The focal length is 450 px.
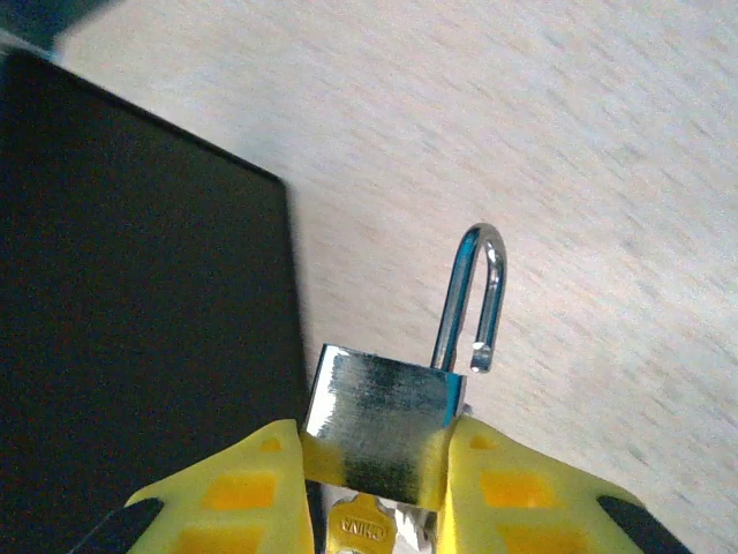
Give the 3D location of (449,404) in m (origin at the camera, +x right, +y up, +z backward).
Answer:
(0.015, -0.023, -0.084)

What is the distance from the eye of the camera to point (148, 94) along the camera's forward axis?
0.464 m

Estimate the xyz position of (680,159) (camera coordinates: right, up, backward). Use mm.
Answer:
(132, 52, -190)

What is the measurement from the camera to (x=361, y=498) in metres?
0.087

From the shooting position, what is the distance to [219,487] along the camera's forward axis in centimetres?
6.9

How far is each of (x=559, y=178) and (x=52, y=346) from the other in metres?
0.229

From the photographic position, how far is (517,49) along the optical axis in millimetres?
240

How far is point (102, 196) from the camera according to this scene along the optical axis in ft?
0.658

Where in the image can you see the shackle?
(483, 283)

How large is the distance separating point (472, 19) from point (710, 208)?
0.541 feet

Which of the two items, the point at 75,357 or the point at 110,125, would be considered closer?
the point at 75,357

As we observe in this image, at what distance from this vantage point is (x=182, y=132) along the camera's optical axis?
0.253 metres

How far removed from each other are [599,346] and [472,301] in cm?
6.3

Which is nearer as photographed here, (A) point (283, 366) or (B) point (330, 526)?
(B) point (330, 526)

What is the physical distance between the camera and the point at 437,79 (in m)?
0.266

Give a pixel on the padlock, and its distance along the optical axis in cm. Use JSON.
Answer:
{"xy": [381, 410], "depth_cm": 8.6}

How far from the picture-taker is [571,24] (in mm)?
225

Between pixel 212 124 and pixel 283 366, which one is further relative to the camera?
pixel 212 124

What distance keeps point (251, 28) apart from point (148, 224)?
248mm

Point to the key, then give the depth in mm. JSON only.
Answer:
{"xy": [363, 529], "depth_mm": 86}
